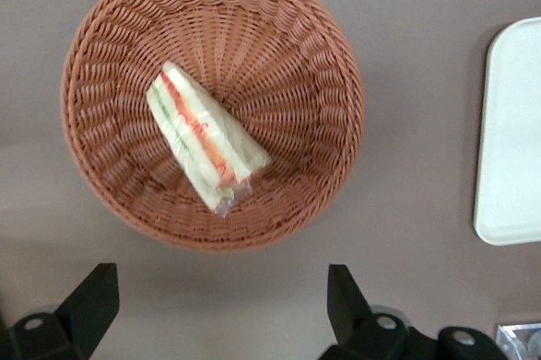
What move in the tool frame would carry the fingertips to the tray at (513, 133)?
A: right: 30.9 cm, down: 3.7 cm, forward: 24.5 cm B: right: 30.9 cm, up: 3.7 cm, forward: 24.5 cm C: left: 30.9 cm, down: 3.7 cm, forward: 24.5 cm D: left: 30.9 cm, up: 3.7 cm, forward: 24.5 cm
B

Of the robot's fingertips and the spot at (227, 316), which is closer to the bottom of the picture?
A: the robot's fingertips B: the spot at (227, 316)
B

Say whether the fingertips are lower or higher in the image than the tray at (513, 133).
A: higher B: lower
B

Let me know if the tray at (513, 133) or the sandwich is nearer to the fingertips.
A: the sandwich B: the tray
A

